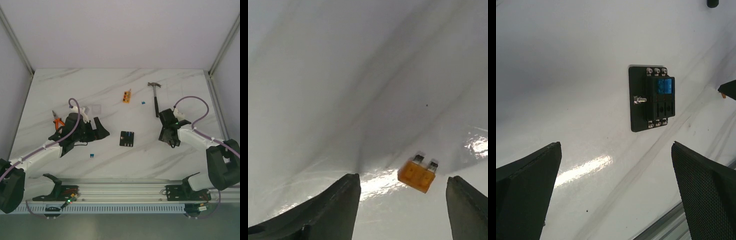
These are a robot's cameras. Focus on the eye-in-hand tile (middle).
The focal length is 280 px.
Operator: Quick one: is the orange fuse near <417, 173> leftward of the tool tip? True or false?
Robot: False
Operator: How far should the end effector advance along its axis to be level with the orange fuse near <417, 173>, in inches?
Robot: 0.3in
